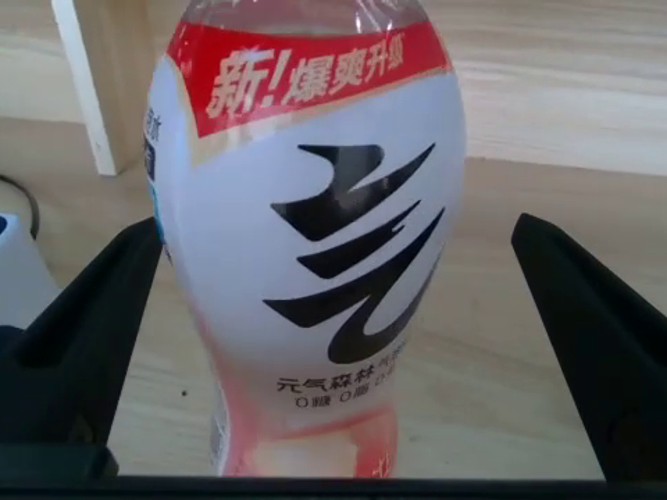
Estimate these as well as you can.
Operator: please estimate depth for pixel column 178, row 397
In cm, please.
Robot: 23.2
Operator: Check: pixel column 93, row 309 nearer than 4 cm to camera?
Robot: no
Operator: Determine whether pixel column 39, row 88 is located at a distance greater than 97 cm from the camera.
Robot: no
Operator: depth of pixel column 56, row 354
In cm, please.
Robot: 7.7
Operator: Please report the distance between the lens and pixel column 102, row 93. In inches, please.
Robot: 14.0
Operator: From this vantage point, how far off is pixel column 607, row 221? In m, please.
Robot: 0.370
